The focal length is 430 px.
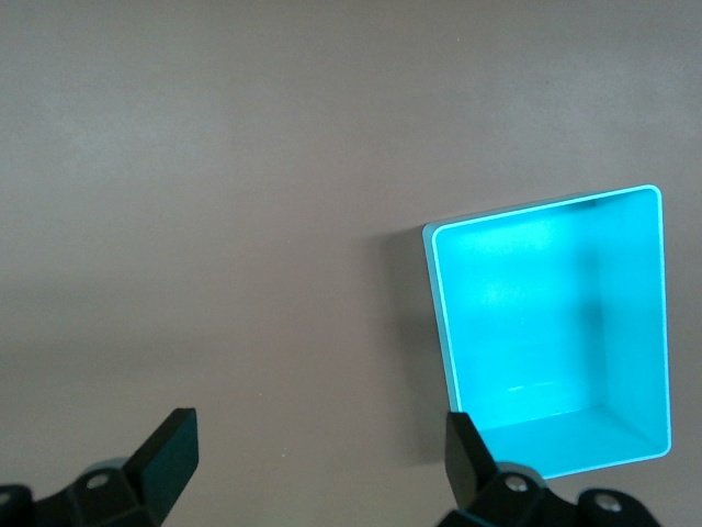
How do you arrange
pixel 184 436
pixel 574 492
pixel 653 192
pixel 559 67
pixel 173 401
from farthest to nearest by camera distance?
pixel 574 492
pixel 173 401
pixel 559 67
pixel 653 192
pixel 184 436

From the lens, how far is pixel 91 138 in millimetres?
493

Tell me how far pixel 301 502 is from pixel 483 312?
374mm

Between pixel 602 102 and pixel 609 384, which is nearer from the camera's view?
pixel 602 102

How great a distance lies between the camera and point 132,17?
1.539 ft

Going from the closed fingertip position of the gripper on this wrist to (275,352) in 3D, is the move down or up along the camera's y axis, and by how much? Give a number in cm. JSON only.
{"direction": "down", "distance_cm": 5.5}

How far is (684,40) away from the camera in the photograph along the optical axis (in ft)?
1.637

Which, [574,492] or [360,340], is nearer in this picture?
[360,340]

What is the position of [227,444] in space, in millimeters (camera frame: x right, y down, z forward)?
(-173, 246, 581)

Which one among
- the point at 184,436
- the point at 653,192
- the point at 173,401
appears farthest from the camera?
the point at 173,401

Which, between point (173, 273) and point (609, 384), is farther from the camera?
point (609, 384)

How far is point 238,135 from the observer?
0.500 metres

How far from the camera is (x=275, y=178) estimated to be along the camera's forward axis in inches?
20.13

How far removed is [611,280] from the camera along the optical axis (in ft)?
1.764

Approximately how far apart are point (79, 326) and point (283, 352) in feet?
0.859

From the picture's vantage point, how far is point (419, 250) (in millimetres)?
537

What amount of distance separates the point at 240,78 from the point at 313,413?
0.433m

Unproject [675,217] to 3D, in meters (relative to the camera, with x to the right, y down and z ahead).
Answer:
(0.415, -0.061, 0.543)

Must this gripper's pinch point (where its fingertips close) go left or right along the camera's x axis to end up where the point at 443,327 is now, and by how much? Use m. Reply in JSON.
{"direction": "right", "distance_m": 0.113}

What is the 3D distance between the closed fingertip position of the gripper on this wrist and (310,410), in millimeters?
436

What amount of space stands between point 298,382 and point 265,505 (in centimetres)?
19.8

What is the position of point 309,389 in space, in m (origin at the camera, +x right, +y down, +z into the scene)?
(-0.059, 0.166, 0.569)

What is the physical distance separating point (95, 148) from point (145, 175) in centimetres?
6.3

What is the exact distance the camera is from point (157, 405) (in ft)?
1.852

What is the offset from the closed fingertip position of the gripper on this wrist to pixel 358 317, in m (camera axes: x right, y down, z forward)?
(0.017, 0.008, 0.388)

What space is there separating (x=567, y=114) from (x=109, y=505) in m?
0.572

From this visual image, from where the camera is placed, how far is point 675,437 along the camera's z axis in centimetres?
61.0
